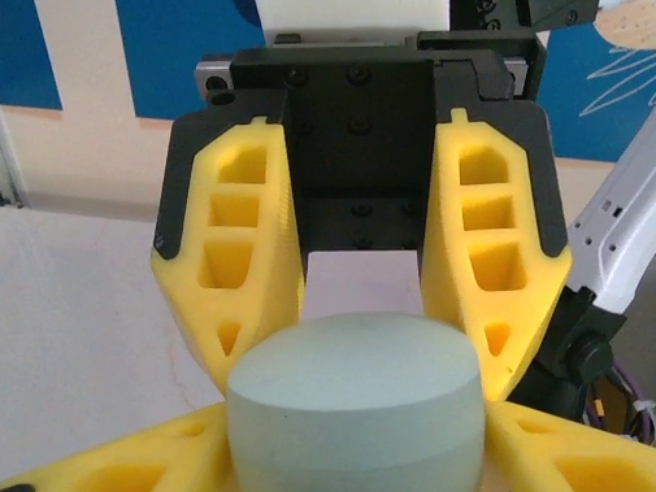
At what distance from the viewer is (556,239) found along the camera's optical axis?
0.100 m

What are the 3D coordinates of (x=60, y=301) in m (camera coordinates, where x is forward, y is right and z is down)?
(0.594, -0.303, 0.063)

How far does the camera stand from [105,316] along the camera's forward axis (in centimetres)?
57.5

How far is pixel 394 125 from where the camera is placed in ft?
0.446

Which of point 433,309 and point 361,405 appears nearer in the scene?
point 361,405

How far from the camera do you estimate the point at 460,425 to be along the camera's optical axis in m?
0.067

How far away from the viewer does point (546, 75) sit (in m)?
0.607

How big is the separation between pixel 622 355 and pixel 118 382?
52.3cm

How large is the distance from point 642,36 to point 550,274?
61.5 cm

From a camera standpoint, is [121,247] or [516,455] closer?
[516,455]

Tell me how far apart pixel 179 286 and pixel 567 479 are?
0.241 feet

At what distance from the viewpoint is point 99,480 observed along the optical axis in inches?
2.61

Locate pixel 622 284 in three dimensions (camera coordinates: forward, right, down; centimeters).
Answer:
(37.1, 22.2, 2.9)

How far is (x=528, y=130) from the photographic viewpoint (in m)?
0.111

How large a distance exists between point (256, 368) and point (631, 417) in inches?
20.17

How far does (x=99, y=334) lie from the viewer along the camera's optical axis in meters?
0.552

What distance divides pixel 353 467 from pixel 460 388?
0.057 ft

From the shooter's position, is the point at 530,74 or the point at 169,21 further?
the point at 169,21

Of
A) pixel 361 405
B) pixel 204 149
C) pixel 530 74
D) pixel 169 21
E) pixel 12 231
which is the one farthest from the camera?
pixel 12 231

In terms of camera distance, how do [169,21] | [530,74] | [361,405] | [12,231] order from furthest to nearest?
[12,231], [169,21], [530,74], [361,405]

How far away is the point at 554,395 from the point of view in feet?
1.384

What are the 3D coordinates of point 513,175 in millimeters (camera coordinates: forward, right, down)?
(106, 39, -15)

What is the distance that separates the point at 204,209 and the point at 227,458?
5.2 cm
